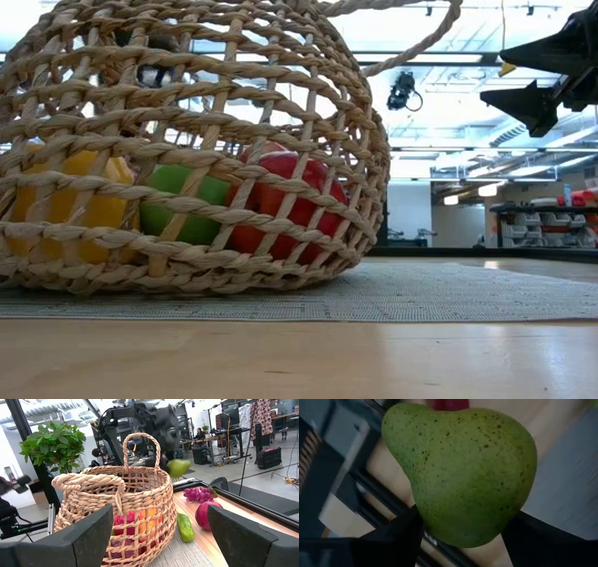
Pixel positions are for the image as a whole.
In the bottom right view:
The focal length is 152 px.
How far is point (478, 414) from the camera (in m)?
0.07
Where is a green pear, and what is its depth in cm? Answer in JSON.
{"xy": [462, 469], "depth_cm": 6.8}
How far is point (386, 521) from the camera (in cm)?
29.7
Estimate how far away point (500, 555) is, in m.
0.26
